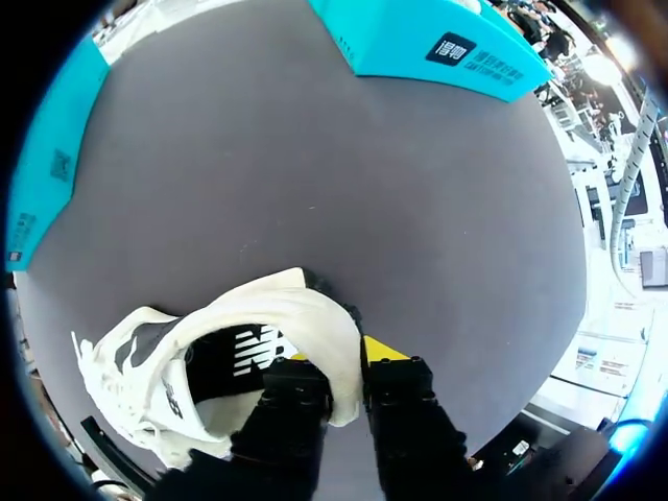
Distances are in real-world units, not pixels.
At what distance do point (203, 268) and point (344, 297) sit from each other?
124 millimetres

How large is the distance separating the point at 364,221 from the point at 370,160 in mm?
61

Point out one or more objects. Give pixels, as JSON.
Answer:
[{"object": "sneaker", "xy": [176, 365]}]

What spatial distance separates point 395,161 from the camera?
0.199 m

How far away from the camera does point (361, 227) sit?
0.189 m

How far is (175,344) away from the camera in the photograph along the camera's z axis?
77 millimetres

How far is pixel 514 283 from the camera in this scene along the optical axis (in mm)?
246

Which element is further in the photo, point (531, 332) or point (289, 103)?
point (531, 332)

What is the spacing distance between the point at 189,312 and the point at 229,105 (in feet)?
0.656

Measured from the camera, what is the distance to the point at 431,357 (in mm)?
207

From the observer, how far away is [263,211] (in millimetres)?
168

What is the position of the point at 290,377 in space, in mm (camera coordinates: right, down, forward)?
(-24, 49, 77)

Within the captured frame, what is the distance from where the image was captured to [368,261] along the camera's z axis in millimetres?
190

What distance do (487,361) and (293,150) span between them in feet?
1.124

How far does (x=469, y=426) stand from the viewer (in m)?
0.231

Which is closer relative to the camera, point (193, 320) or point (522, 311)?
point (193, 320)

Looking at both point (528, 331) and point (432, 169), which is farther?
point (528, 331)

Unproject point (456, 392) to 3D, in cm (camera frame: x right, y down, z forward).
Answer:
(13.8, 17.6, 21.9)
